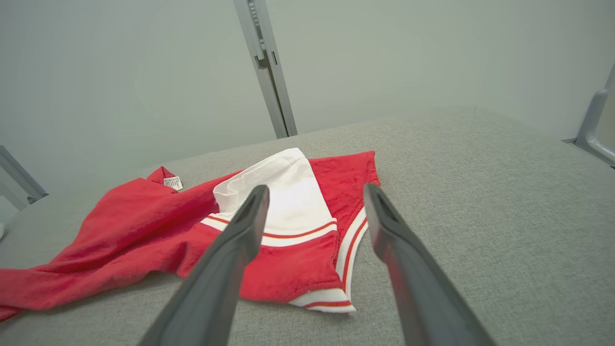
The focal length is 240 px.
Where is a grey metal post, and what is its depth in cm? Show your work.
Position in the image: (266, 71)
Endpoints: (254, 70), (280, 64)
Size in the image = sqrt((280 - 254)^2 + (70 - 64)^2) = 27 px
Physical size: about 7.6 cm
Depth = focal length * physical size / size in the image = 240 * 7.6 / 27 = 67.6 cm
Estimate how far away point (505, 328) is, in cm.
15.5
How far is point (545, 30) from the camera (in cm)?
62.2
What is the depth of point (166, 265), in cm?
22.3
